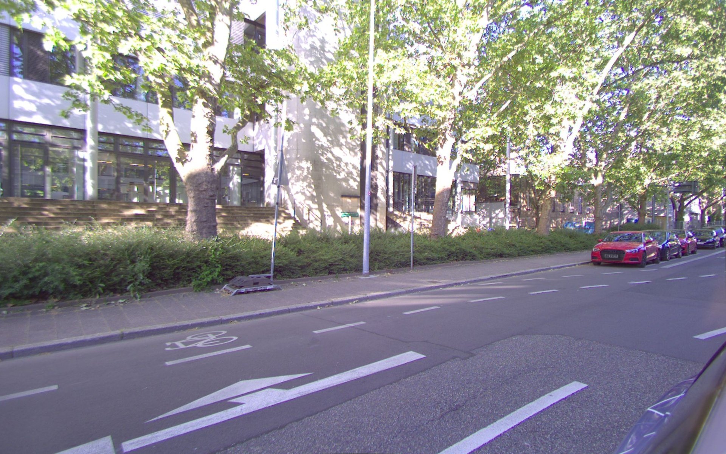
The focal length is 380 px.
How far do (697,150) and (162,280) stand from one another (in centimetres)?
4089

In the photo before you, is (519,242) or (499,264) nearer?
(499,264)

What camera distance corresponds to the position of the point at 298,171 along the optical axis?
62.5 feet

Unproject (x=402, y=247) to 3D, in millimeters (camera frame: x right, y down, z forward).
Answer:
(1428, 787, 12231)

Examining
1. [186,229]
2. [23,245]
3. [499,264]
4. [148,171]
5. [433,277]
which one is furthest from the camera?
[148,171]

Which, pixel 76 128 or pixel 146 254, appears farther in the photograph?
pixel 76 128

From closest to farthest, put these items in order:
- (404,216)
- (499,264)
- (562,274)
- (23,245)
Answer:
(23,245) → (562,274) → (499,264) → (404,216)

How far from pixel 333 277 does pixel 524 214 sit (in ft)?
147

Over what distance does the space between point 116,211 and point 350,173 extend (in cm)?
1110

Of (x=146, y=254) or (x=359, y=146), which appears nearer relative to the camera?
(x=146, y=254)

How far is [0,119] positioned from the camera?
15378 millimetres

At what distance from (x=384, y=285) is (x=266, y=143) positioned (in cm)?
1397

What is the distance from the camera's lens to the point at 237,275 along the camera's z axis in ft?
26.7

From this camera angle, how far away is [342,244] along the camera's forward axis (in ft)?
39.0

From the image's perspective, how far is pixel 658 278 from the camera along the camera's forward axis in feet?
36.4

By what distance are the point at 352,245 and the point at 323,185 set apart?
28.6 feet

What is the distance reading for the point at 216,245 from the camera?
8.19 metres

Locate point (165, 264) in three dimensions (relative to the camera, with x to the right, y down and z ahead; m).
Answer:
(-3.86, 0.81, 7.52)

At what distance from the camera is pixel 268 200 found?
67.2 feet

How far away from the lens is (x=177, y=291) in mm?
7502

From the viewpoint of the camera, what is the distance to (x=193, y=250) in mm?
7810

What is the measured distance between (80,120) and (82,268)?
45.2 feet

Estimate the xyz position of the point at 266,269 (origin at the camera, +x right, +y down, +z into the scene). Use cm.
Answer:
(-217, 107, 892)
